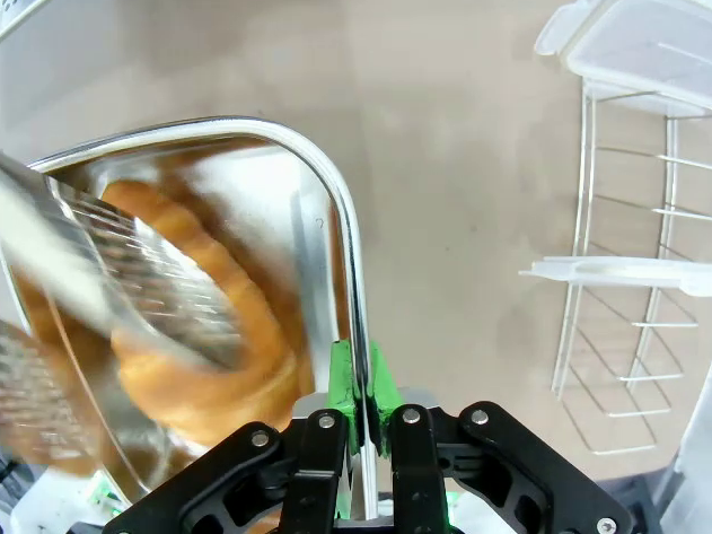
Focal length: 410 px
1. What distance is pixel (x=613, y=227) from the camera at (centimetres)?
Maybe 30 cm.
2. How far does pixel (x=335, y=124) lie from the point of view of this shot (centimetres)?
I'd estimate 31 cm.
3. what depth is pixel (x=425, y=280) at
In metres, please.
That's 0.34 m.
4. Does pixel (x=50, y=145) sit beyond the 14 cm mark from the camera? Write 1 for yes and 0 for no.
1
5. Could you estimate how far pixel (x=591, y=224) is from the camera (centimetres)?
The depth is 30 cm.
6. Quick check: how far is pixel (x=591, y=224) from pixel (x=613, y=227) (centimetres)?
About 2 cm apart.
